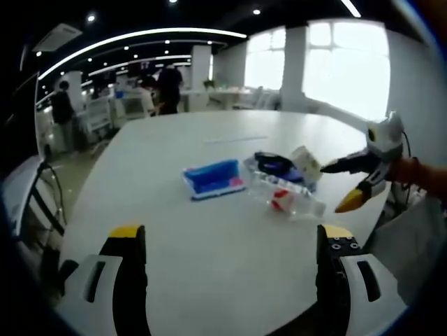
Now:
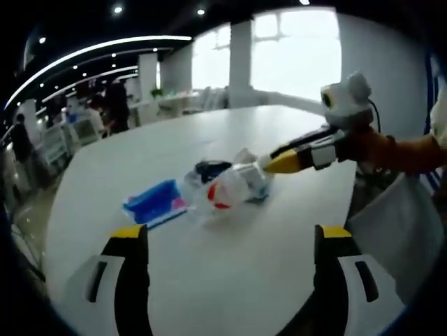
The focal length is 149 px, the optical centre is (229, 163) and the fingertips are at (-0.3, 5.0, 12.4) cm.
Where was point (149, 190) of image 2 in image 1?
[210, 165]
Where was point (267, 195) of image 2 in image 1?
[314, 190]
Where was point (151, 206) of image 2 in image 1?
[210, 180]
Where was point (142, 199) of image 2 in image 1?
[204, 171]
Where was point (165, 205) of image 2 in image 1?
[223, 181]
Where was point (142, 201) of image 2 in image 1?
[204, 173]
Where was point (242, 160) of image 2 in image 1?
[299, 156]
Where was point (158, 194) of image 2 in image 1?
[218, 170]
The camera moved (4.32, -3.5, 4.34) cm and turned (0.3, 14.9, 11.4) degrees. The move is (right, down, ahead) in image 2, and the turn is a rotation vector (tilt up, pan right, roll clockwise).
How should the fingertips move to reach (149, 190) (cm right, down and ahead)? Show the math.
In image 1: (210, 165)
Lens distortion: too large to triangulate
Depth ≈ 27.9 cm
Right of the camera ≈ -16.9 cm
Down from the camera ≈ 5.5 cm
From the fingertips = (right, down, depth) - fingertips = (-16.9, 5.5, 27.9) - (-0.3, 5.0, 12.4) = (-16.6, 0.5, 15.5) cm
Would closing now pinch that exact spot? no
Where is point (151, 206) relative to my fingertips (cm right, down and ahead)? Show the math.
In image 1: (210, 180)
Lens distortion: too large to triangulate
Depth ≈ 27.1 cm
Right of the camera ≈ -16.4 cm
Down from the camera ≈ 9.0 cm
From the fingertips = (right, down, depth) - fingertips = (-16.4, 9.0, 27.1) - (-0.3, 5.0, 12.4) = (-16.1, 4.0, 14.7) cm
Would closing now pinch that exact spot? no
